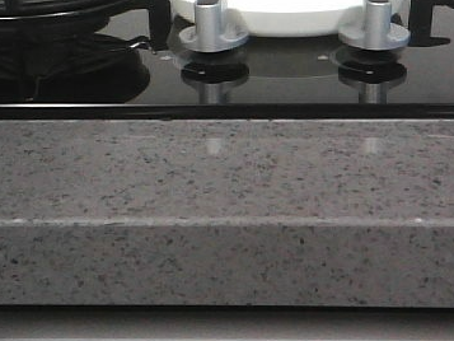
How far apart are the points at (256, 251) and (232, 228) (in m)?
0.013
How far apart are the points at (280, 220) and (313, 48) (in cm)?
18.6
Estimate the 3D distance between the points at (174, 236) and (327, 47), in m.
0.201
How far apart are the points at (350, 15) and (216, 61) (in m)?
0.092
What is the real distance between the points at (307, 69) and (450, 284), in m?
0.190
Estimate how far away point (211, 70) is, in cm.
36.0
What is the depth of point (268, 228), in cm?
23.4
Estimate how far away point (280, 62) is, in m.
0.399
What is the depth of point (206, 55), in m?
0.363
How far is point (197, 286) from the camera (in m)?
0.244
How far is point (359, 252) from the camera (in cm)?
23.6
